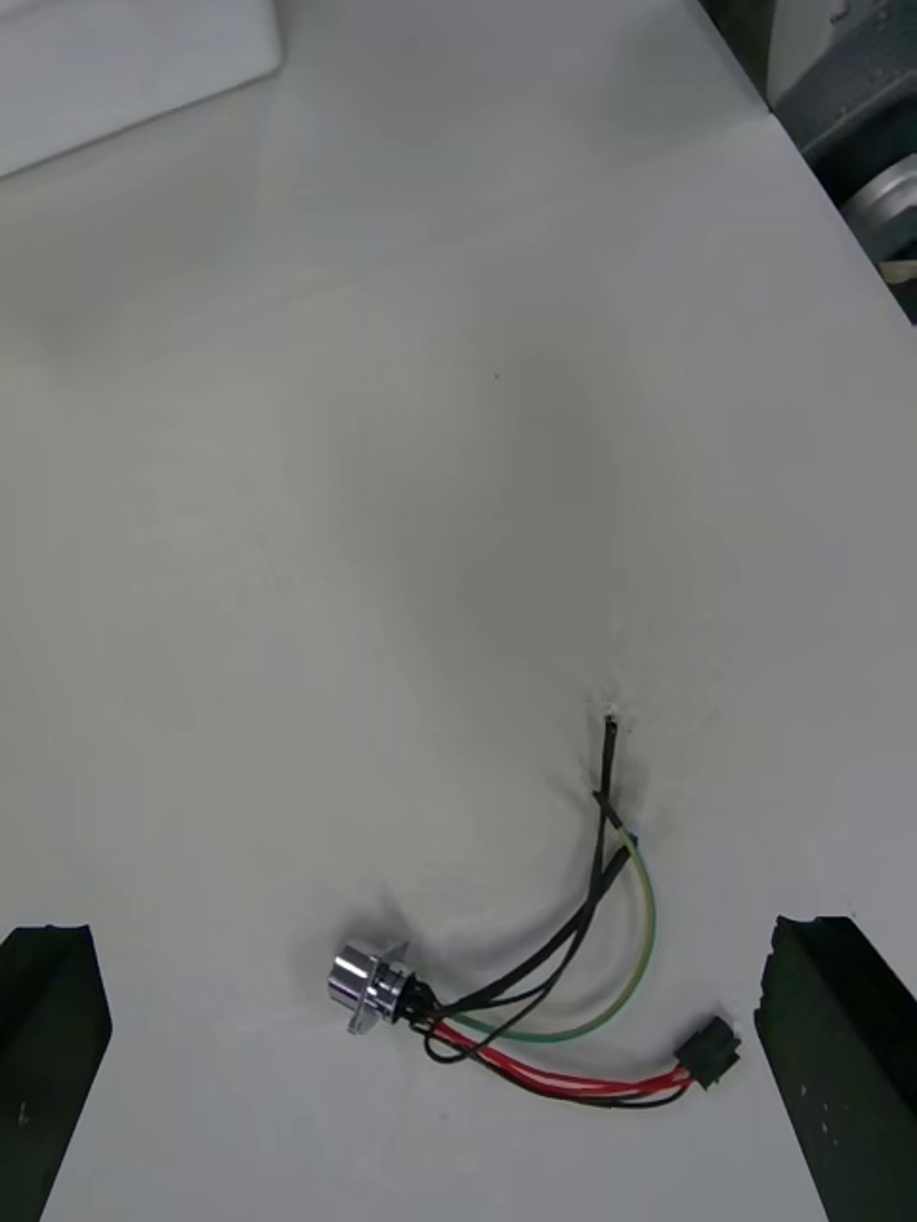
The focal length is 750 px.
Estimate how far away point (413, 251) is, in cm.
39.7
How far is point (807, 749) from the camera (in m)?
0.342
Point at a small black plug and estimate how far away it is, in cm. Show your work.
Position in the image: (707, 1054)
Edges: (688, 1072), (732, 1033)
Apparent size = sqrt((732 - 688)^2 + (1072 - 1033)^2) = 59 px
Physical size: about 2.5 cm
Depth = focal length * physical size / apparent size = 750 * 2.5 / 59 = 31.8 cm
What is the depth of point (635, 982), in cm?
32.1
